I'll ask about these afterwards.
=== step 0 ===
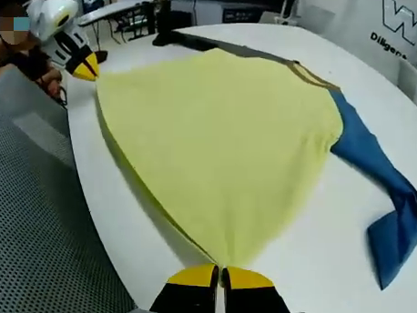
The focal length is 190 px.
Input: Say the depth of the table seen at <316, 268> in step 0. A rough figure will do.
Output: around 13 centimeters
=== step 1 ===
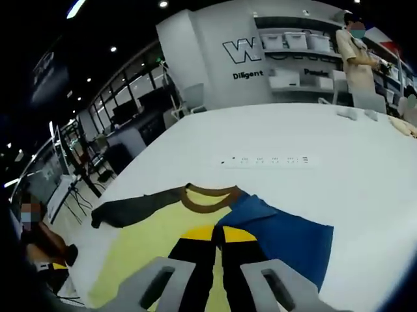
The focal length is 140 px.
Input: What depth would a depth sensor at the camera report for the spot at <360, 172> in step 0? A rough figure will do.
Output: around 21 centimeters
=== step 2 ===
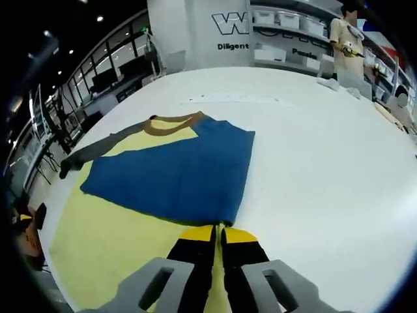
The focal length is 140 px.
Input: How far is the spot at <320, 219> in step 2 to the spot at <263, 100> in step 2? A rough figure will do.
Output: around 30 centimeters
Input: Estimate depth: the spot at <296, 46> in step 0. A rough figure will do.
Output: around 54 centimeters
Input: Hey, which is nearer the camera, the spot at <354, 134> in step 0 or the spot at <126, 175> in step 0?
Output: the spot at <126, 175> in step 0
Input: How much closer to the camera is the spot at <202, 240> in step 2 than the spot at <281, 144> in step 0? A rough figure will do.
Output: 14 centimeters
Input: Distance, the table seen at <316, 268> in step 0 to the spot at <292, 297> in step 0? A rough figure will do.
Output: around 4 centimeters
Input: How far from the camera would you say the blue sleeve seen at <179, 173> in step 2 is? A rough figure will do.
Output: around 17 centimeters
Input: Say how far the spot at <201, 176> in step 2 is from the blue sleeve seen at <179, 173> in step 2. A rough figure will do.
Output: around 3 centimeters
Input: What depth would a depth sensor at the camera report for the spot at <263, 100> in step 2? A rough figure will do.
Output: around 31 centimeters
